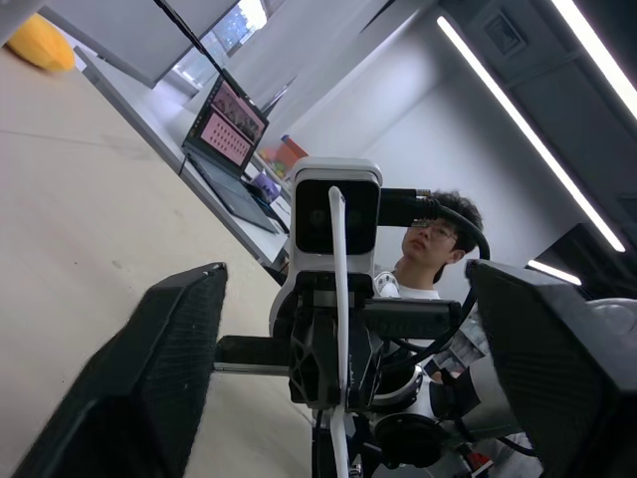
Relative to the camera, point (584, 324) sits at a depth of 65 millimetres.
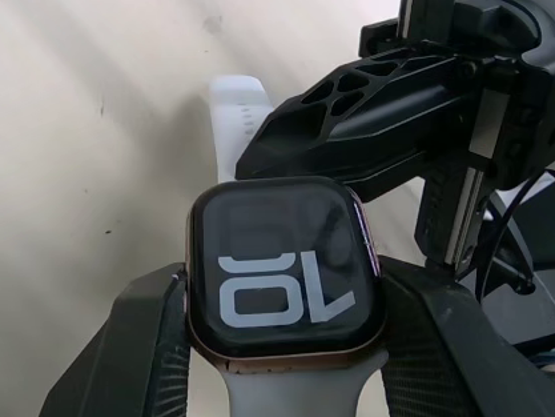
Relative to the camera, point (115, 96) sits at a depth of 180 millimetres.
